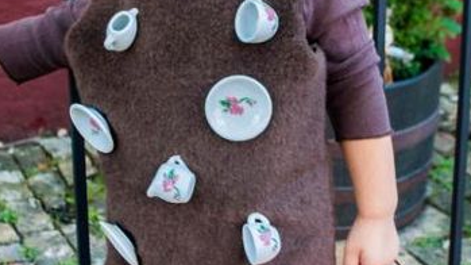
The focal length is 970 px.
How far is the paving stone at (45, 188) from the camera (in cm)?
403.5
